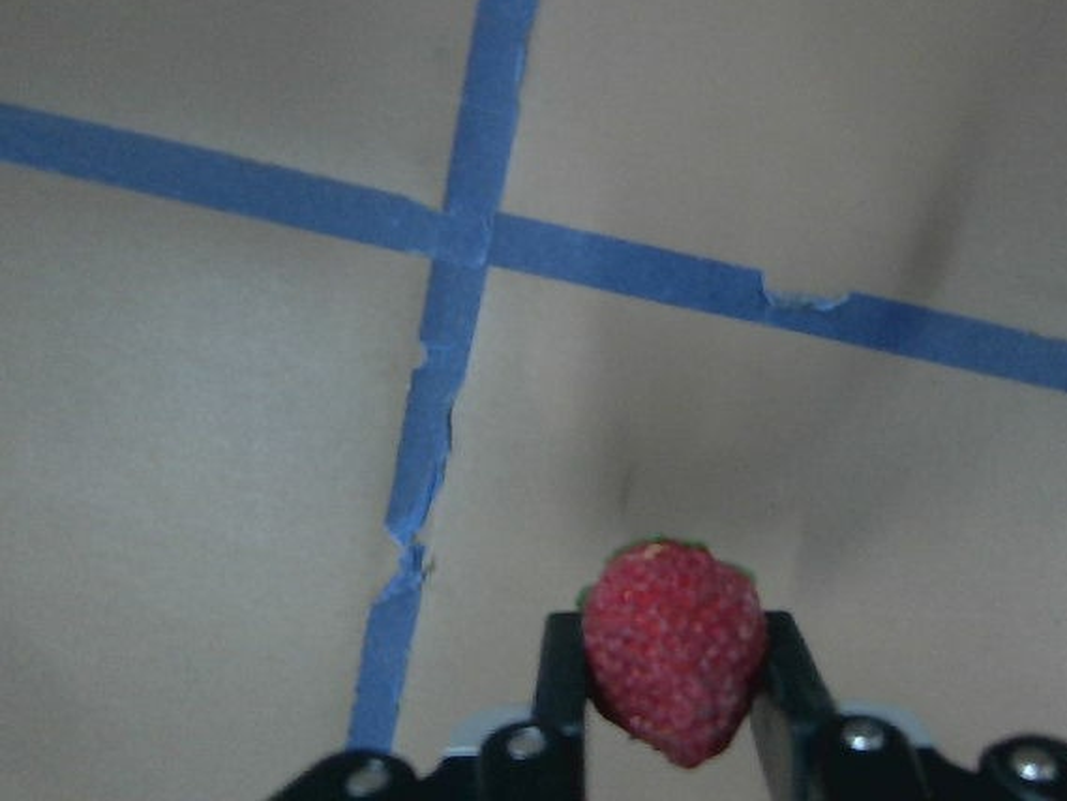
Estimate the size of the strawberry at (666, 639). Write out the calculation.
Real size: about 3.1 cm
Edge pixels: (588, 590), (753, 695)
Apparent size = sqrt((753 - 588)^2 + (695 - 590)^2) = 196 px
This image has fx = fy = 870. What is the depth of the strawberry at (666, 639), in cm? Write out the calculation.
Depth = focal length * real size / apparent size = 870 * 3.1 / 196 = 13.8 cm
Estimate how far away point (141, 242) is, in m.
0.151
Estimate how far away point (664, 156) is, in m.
0.150
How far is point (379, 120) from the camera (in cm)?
14.6
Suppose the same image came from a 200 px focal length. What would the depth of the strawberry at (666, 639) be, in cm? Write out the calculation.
Depth = focal length * real size / apparent size = 200 * 3.1 / 196 = 3.2 cm
